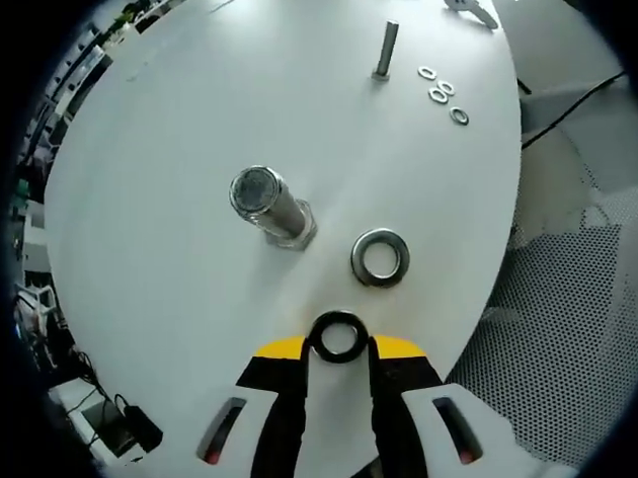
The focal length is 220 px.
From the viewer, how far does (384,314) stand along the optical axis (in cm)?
12.3

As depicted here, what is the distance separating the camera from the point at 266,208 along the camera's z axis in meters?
0.067

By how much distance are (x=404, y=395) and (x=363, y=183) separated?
119 mm

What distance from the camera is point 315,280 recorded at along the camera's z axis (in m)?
0.128

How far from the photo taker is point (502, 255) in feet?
0.396

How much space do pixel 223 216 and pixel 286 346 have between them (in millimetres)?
95

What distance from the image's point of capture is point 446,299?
4.78 inches

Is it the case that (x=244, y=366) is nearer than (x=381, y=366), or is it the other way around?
(x=381, y=366)

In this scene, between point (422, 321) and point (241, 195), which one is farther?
point (422, 321)

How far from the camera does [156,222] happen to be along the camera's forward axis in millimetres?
142

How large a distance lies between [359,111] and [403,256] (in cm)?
11.1

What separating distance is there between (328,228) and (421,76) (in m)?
0.175

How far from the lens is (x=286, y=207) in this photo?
7.8 centimetres

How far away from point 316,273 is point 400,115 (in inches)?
5.26

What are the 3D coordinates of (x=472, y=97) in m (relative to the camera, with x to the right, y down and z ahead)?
(0.150, -0.145, 0.139)

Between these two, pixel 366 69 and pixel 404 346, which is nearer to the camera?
pixel 404 346

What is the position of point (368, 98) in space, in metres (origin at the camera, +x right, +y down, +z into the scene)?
(0.037, -0.113, 0.142)

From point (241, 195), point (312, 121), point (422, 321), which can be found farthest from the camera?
point (312, 121)

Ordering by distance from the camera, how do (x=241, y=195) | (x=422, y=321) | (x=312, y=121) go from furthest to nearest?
1. (x=312, y=121)
2. (x=422, y=321)
3. (x=241, y=195)

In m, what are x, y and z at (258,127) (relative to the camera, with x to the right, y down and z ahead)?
(-0.047, -0.085, 0.144)

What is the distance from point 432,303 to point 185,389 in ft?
0.690

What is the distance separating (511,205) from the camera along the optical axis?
0.409 ft

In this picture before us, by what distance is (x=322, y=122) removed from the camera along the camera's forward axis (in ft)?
0.463
